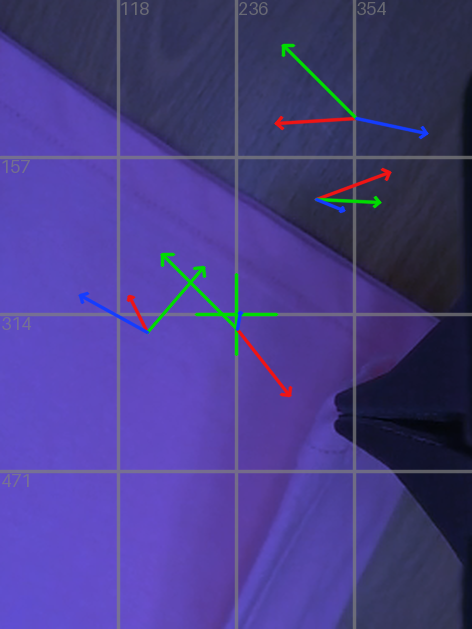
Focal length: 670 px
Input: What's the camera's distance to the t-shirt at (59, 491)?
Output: Approximately 25 cm.
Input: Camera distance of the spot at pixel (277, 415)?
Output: Approximately 24 cm.
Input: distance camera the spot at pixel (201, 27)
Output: Approximately 22 cm.
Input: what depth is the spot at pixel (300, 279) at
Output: Approximately 23 cm.
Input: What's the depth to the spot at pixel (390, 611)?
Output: Approximately 24 cm.
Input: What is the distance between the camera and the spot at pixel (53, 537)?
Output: Approximately 25 cm.
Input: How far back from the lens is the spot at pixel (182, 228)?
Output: Approximately 23 cm.
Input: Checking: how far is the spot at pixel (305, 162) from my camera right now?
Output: Approximately 23 cm.
